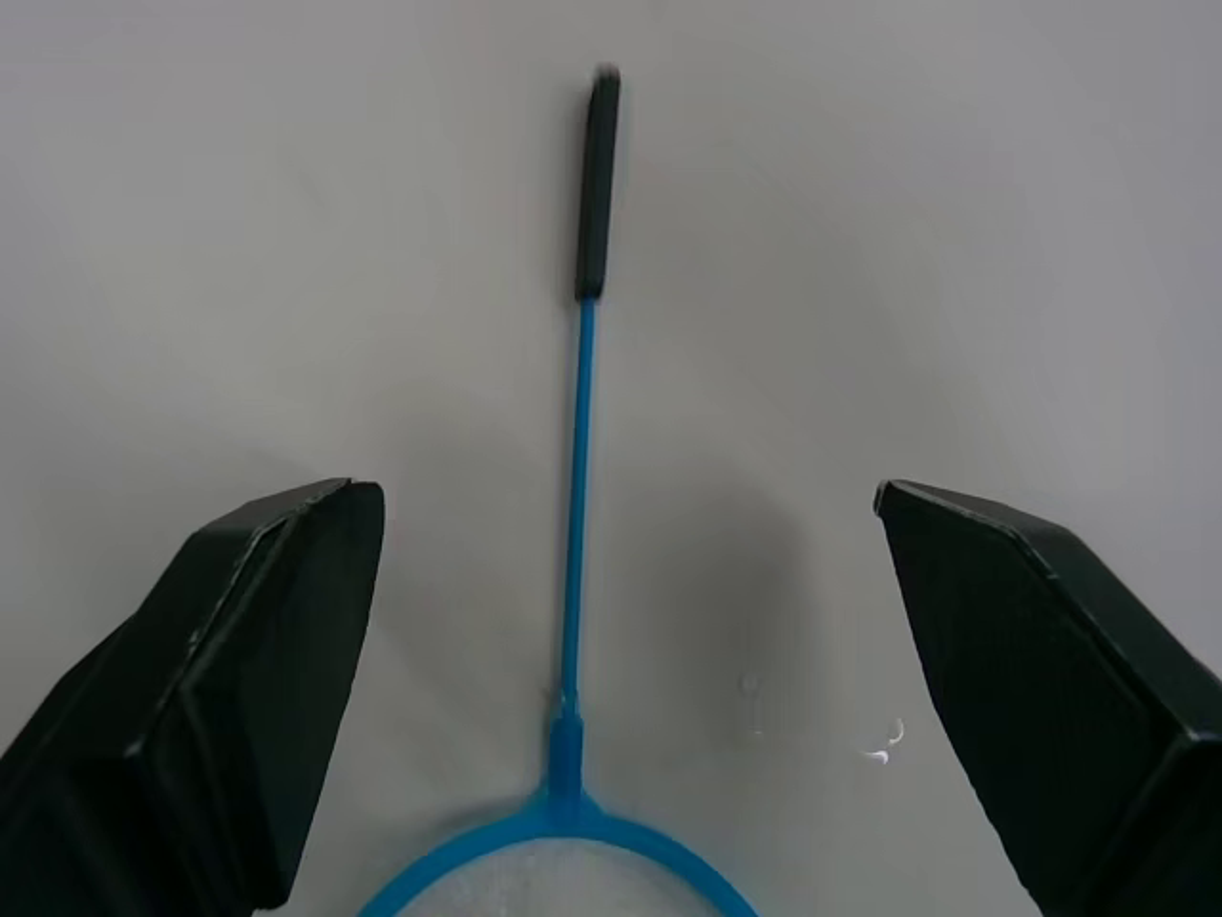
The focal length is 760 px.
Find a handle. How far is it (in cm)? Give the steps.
Position in the image: (596, 188)
Edges: (587, 299), (605, 67)
Size in the image = √((605 − 587)² + (299 − 67)²) = 233 px
Real size ≈ 3.8 cm
Depth = focal length × real size / size in the image = 760 × 3.8 / 233 = 12.4 cm
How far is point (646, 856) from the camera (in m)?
0.106
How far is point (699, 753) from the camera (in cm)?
11.0
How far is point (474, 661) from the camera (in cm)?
11.0
